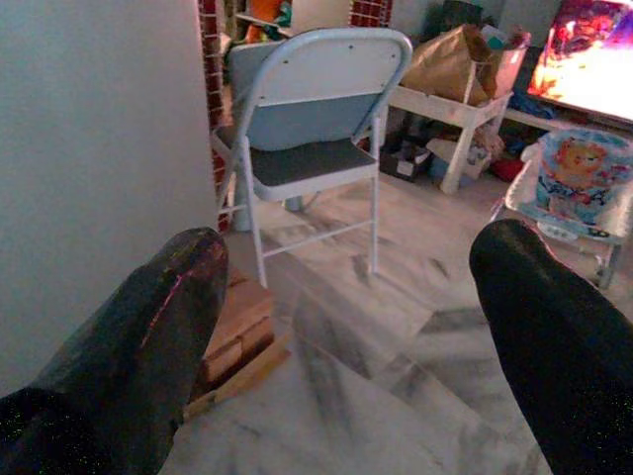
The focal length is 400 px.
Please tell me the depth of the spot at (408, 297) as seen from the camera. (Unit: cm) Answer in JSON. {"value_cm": 122.0}
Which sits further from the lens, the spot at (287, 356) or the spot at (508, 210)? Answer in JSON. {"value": "spot at (508, 210)"}
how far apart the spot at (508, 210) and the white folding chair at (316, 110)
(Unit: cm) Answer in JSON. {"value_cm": 83.4}
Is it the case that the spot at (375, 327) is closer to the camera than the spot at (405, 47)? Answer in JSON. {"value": false}
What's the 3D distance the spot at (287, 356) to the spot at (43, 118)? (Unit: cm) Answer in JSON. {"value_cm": 73.9}
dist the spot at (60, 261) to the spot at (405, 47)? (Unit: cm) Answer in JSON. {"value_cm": 80.9}
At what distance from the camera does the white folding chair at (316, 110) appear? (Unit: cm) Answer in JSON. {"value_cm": 97.6}
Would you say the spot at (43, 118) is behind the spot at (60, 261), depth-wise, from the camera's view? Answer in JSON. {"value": false}
